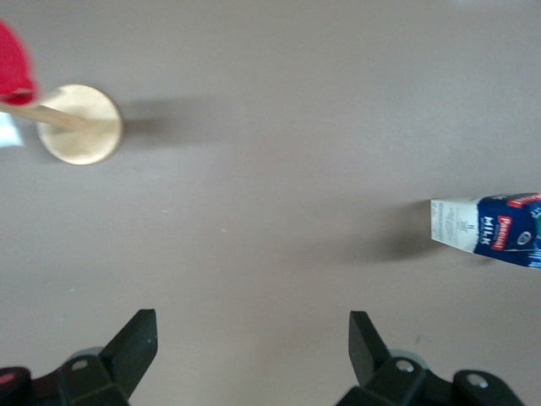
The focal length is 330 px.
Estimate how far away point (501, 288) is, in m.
0.594
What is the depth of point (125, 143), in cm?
53.3
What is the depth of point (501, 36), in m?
0.551
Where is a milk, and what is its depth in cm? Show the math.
Position in the image: (490, 227)
Edges: (485, 196), (485, 256)
Size in the image = 256 - 196 = 60 px
True size ~ 8.5 cm
Depth = focal length * true size / size in the image = 330 * 8.5 / 60 = 46.8 cm
